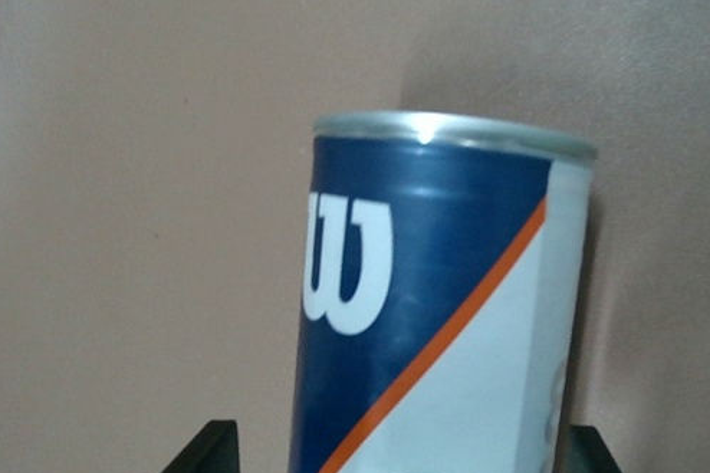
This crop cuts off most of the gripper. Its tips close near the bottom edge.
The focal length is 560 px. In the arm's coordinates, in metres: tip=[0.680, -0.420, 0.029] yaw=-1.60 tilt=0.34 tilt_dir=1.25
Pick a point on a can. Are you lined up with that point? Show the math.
Can: pixel (449, 219)
Where the gripper would land: (403, 457)
Error right in the picture ≈ 0.029 m
Error up in the picture ≈ 0.068 m
Picture right, in the arm's axes = (cos(yaw), sin(yaw)) = (cos(-1.60), sin(-1.60)) = (-0.029, -1.000)
Picture up, in the arm's axes = (-sin(yaw), cos(yaw)) = (1.000, -0.029)
Move = error right * picture right + error up * picture up = 0.029 * (-0.029, -1.000) + 0.068 * (1.000, -0.029) = (0.067, -0.031) m
Target = tip + move = (0.680, -0.420) + (0.067, -0.031) = (0.747, -0.451) m
Length of the move = sqrt(0.067^2 + (-0.031)^2) = 0.074 m
Lined up (within 0.02 m)? 0.074 >= 0.02, so no
